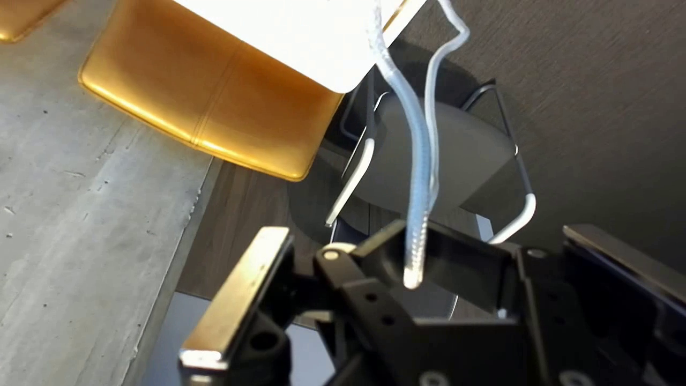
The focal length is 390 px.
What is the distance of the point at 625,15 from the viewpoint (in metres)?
1.372

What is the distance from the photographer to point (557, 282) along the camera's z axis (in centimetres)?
10.2

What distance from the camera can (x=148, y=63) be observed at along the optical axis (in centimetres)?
58.0

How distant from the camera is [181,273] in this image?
1.871 feet

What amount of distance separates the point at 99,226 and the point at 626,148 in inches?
82.43

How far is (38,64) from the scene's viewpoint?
0.640 metres

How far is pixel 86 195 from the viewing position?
55.8cm

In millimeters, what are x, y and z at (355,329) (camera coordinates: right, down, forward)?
(3, 32, 91)

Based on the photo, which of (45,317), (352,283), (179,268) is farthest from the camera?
(179,268)

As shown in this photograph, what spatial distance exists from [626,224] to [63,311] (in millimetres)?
2614

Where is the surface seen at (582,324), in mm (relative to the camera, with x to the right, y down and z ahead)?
(53, 29, 86)

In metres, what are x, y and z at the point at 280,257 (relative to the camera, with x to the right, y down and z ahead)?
(-0.019, 0.019, 0.119)

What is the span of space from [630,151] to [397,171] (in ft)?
4.147

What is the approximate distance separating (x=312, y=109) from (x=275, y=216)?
90.9 centimetres

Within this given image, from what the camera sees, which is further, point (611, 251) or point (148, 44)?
point (148, 44)

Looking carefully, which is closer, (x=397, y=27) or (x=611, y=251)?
(x=611, y=251)

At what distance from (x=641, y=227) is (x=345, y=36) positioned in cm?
239.6

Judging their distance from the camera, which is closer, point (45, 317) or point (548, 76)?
point (45, 317)

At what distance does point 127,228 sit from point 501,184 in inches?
61.35

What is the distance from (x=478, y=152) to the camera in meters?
1.239

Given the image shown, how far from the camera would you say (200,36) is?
64.7 cm

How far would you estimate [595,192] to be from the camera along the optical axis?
204.4 centimetres

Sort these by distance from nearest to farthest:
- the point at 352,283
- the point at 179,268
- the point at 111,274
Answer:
the point at 352,283, the point at 111,274, the point at 179,268
